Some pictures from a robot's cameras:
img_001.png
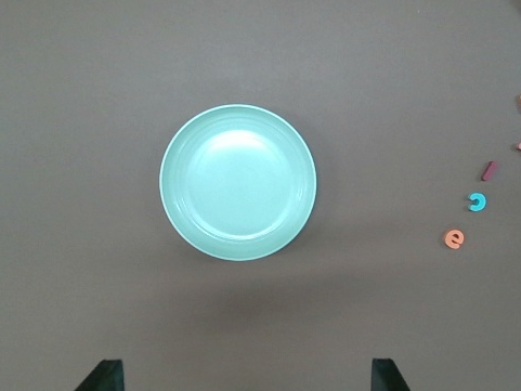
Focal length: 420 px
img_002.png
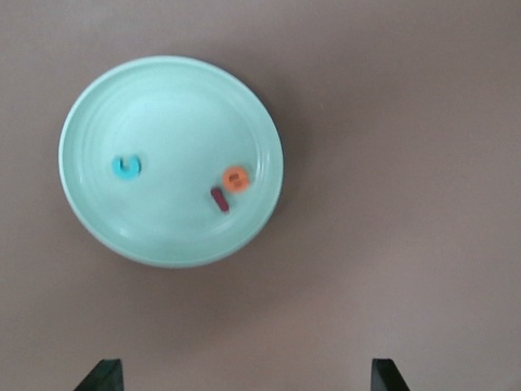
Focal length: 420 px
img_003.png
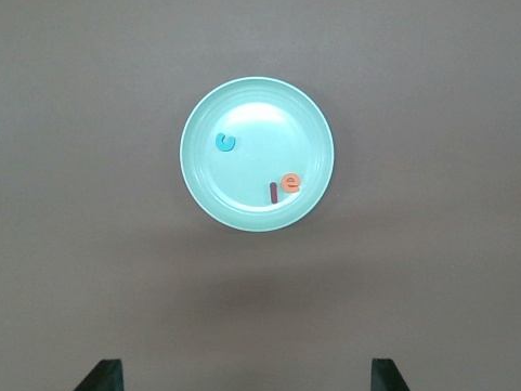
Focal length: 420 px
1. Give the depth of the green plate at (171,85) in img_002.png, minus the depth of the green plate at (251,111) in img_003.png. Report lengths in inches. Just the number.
-7.2
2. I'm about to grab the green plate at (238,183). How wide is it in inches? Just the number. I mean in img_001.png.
7.8
